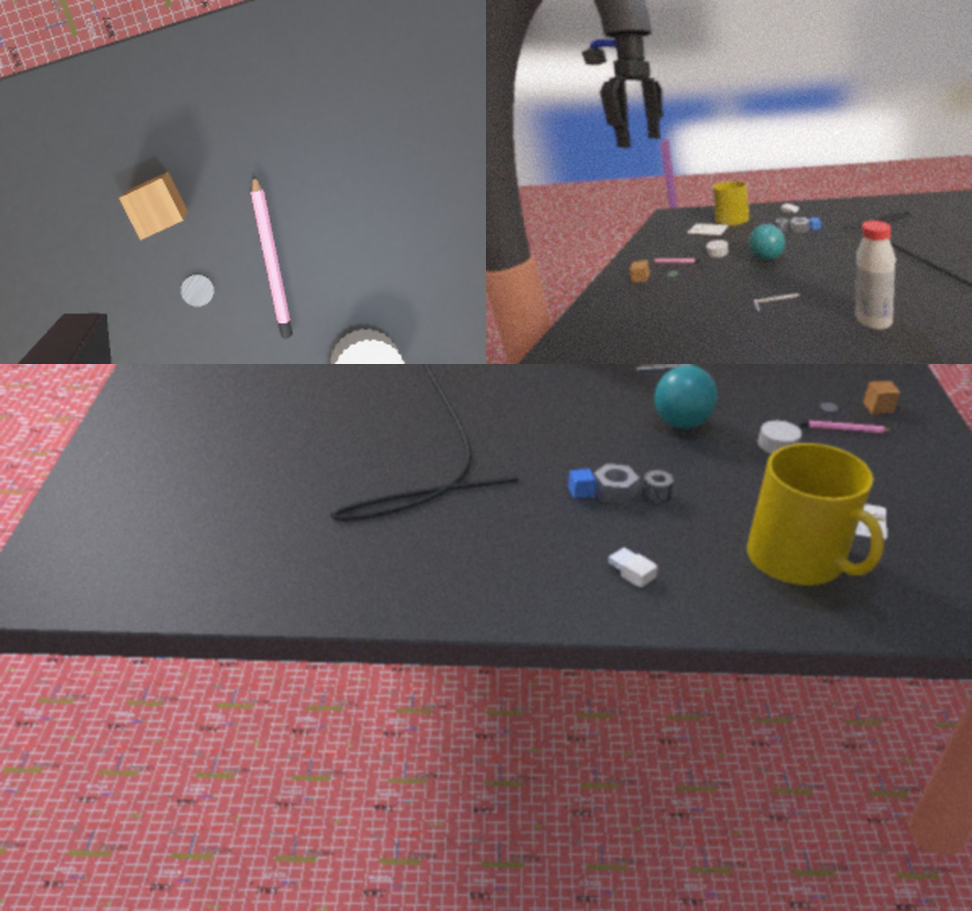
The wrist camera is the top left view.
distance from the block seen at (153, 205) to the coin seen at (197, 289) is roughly 6.4 centimetres
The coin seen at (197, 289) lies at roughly 39.1 centimetres from the camera.
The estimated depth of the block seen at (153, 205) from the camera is 35.9 centimetres.
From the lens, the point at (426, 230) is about 38.4 centimetres away.
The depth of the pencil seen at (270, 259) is 38.2 centimetres.
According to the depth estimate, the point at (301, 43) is 36.9 centimetres from the camera.
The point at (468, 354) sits 39.6 centimetres from the camera.
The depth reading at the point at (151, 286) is 39.3 centimetres.
